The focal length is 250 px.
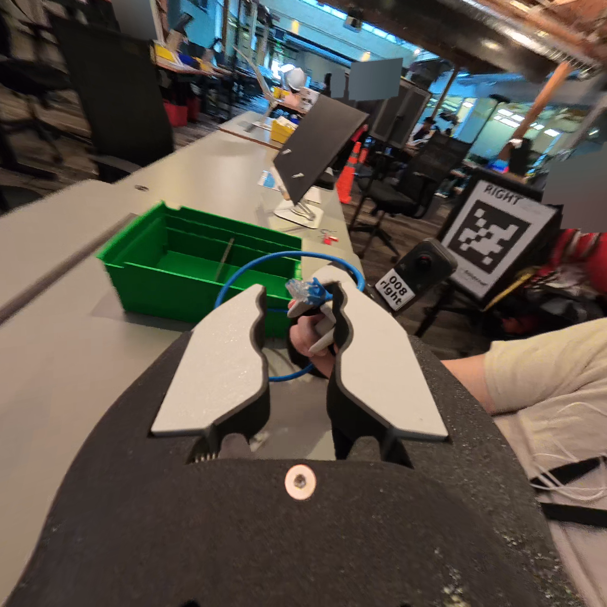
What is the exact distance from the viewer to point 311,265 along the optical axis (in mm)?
679

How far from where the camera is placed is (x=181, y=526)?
0.04 metres

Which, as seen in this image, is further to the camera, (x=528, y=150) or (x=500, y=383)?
(x=528, y=150)

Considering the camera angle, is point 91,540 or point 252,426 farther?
point 252,426

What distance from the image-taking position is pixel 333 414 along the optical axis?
0.258 feet

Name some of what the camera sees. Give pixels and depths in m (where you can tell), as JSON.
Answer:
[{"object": "stand", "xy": [318, 148], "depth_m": 0.757}, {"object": "green bin", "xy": [197, 262], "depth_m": 0.534}, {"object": "grey tabletop", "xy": [65, 328], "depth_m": 0.350}, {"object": "orange cone", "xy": [348, 170], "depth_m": 3.339}, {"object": "cord", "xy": [279, 255]}]

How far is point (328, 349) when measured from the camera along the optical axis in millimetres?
272

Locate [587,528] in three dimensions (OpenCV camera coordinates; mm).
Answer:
(284, 226, 255)

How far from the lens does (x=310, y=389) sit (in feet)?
1.29

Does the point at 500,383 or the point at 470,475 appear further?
the point at 500,383

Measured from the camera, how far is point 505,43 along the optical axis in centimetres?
441.2

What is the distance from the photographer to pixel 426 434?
62 mm

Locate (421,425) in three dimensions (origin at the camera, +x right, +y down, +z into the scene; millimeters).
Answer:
(30, 31, 64)

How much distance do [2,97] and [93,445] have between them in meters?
4.71

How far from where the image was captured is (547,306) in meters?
1.50

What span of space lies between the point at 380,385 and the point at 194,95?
18.865 feet

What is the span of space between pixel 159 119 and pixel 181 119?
345.3 cm

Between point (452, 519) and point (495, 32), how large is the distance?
7.09 metres
